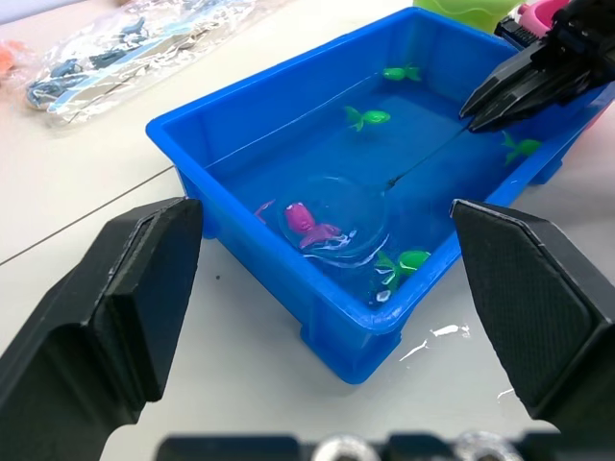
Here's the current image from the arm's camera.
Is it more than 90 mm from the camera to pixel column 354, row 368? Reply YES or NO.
YES
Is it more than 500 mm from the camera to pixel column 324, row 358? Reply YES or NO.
NO
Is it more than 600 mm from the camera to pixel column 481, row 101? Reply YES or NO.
NO
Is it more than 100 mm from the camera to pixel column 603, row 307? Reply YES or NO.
NO
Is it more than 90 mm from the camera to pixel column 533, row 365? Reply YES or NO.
NO
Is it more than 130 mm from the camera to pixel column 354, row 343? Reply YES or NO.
YES
